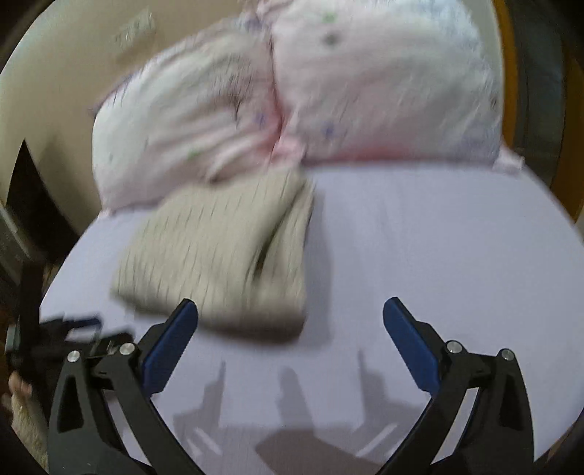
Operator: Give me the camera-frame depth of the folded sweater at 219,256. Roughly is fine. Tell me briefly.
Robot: 14 cm, roughly.
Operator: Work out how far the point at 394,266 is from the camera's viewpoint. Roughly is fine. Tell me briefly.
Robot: 15 cm from the camera.
